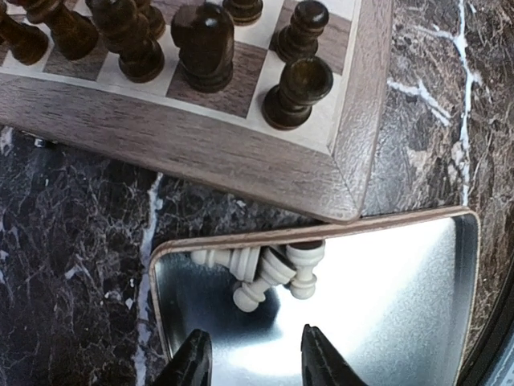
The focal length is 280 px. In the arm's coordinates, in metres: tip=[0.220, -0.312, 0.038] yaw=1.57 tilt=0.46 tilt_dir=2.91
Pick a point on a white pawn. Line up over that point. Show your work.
White pawn: at (275, 269)
Where the gripper would land: (250, 315)
Offset right in the picture: about 0.009 m
Offset up in the picture: about 0.024 m
Picture right, in the arm's axes = (cos(yaw), sin(yaw)) = (cos(1.57), sin(1.57)) = (0.001, 1.000)
Picture up, in the arm's axes = (-sin(yaw), cos(yaw)) = (-1.000, 0.001)
Move = offset right * picture right + offset up * picture up = 0.009 * (0.001, 1.000) + 0.024 * (-1.000, 0.001) = (-0.024, 0.009) m
Target = tip + move = (0.220, -0.312) + (-0.024, 0.009) = (0.196, -0.303) m
Length of the move = sqrt((-0.024)^2 + 0.009^2) = 0.026 m
Lined up already (within 0.02 m)? 0.026 >= 0.02, so no
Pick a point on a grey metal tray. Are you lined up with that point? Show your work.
Grey metal tray: at (391, 303)
Where the gripper would land: (250, 315)
Offset right in the picture: about 0.074 m
Offset up in the picture: about -0.004 m
Picture right, in the arm's axes = (cos(yaw), sin(yaw)) = (cos(1.57), sin(1.57)) = (0.001, 1.000)
Picture up, in the arm's axes = (-sin(yaw), cos(yaw)) = (-1.000, 0.001)
Move = offset right * picture right + offset up * picture up = 0.074 * (0.001, 1.000) + (-0.004) * (-1.000, 0.001) = (0.004, 0.074) m
Target = tip + move = (0.220, -0.312) + (0.004, 0.074) = (0.224, -0.238) m
Length of the move = sqrt(0.004^2 + 0.074^2) = 0.074 m
Lined up (within 0.02 m)? 0.074 >= 0.02, so no
